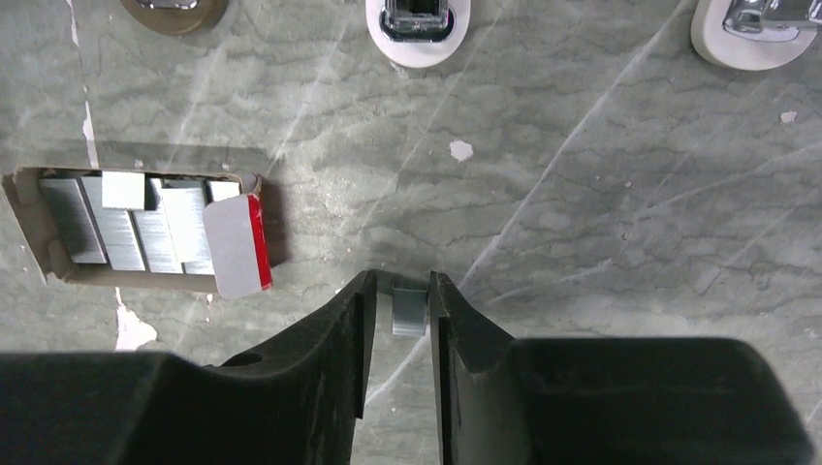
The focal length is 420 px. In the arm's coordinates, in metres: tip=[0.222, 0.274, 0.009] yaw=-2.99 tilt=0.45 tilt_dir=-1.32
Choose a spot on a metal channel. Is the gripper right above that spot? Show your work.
Metal channel: at (61, 191)
Where the gripper would land: (403, 278)
Offset right in the picture ≈ -0.107 m
Offset up in the picture ≈ 0.037 m
Picture right, in the arm's axes = (cos(yaw), sin(yaw)) = (cos(-2.99), sin(-2.99)) = (-0.989, -0.151)
Picture up, in the arm's axes = (-sin(yaw), cos(yaw)) = (0.151, -0.989)
Move = offset right × picture right + offset up × picture up = -0.107 × (-0.989, -0.151) + 0.037 × (0.151, -0.989) = (0.111, -0.020) m
New position = tip + move = (0.222, 0.274) + (0.111, -0.020) = (0.333, 0.254) m
Distance to move = √(0.111² + (-0.020)²) = 0.113 m
Lined up (within 0.02 m)? 0.113 ≥ 0.02, so no
